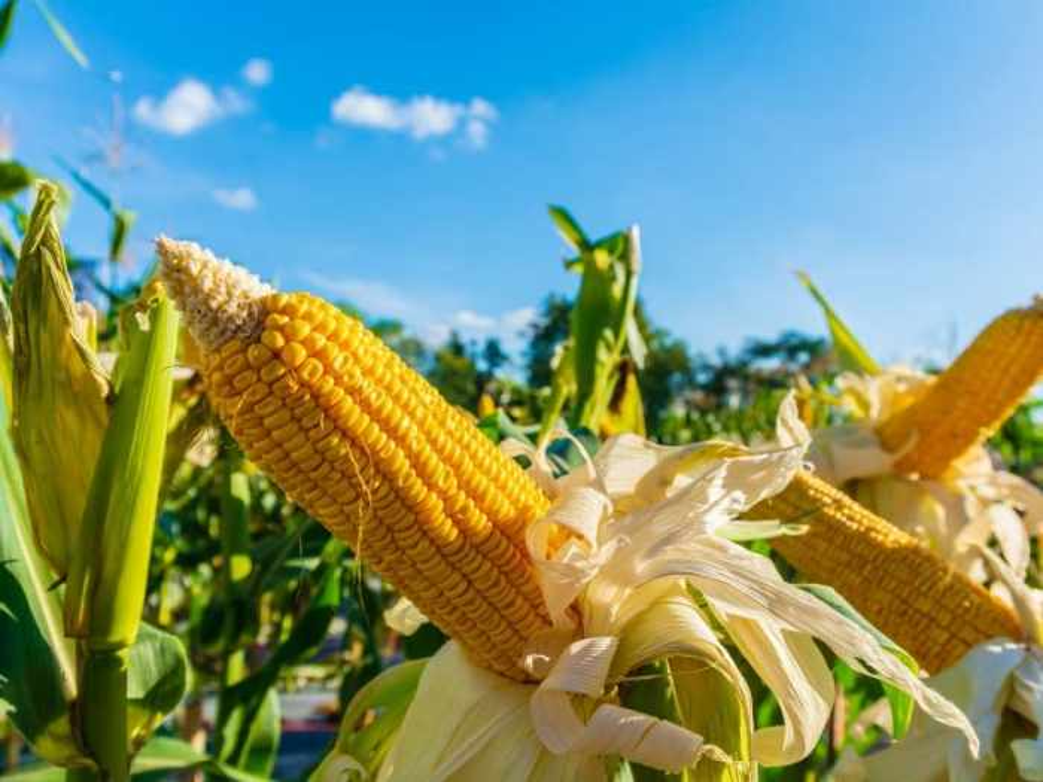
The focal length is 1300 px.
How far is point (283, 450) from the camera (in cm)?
37.7
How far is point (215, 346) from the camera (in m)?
0.365
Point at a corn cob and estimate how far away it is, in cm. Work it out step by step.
Location: (370, 450)
Edges: (161, 239), (543, 629)
Size in pixels = sqrt((543 - 161)^2 + (629 - 239)^2) = 546 px
Physical size ≈ 16.5 cm
Distance = focal length * physical size / size in pixels = 1300 * 16.5 / 546 = 39.3 cm
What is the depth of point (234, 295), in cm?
36.4
